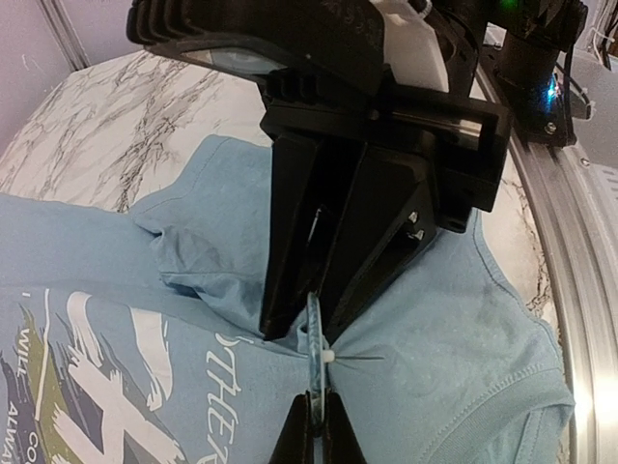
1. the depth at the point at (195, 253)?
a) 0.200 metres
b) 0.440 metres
a
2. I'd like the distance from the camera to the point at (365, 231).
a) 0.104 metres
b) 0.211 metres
a
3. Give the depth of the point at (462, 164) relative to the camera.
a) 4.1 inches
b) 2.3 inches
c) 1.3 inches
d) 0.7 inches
a
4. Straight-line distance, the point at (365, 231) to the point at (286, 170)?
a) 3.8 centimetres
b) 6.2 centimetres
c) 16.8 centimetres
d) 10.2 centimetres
a
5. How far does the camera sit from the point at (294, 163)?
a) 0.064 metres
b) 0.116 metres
b
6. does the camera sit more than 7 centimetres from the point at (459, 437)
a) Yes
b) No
a
